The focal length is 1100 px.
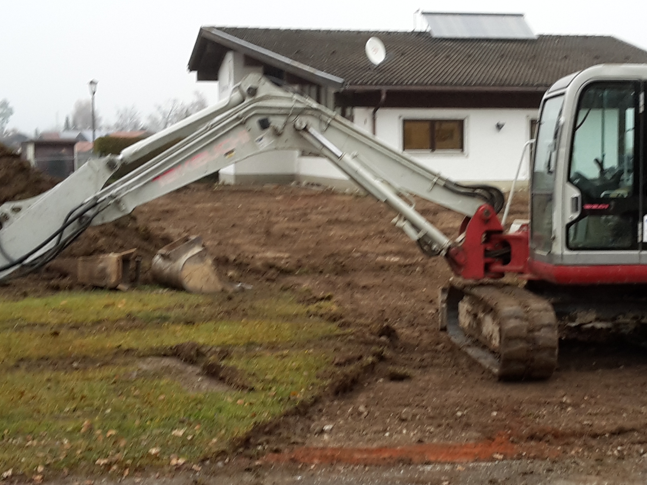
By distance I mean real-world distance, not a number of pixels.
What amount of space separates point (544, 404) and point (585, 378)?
1.10 m

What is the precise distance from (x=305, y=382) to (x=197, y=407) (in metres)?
1.14

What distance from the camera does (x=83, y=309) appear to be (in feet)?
44.4

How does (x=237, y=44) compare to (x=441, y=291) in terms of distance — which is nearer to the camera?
(x=441, y=291)

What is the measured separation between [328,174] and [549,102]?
21.6 meters

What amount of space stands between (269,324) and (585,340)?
3505 mm

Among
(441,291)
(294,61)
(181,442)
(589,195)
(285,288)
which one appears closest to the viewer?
(181,442)

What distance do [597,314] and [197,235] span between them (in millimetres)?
11619

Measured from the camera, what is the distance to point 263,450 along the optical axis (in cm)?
749

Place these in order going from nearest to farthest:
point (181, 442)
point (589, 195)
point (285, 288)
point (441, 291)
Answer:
point (181, 442)
point (589, 195)
point (441, 291)
point (285, 288)

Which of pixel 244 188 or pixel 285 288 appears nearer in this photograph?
pixel 285 288

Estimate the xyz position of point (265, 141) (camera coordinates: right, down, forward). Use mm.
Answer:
(-544, -952, 10405)

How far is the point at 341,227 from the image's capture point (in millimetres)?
22583

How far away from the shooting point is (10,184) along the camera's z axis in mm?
18387

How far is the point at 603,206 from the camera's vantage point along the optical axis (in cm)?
918

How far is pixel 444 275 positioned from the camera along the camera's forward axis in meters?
17.5

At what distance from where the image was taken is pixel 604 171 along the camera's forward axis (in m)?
9.19

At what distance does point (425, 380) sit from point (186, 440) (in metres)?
2.79

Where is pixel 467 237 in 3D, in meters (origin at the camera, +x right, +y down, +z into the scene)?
(1.35, -0.05, 10.26)

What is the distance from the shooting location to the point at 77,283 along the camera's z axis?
1563 centimetres

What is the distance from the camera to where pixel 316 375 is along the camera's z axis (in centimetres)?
950

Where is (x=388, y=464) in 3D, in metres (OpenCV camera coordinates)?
(0.43, 1.45, 7.20)

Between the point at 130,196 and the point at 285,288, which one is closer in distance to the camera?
the point at 130,196
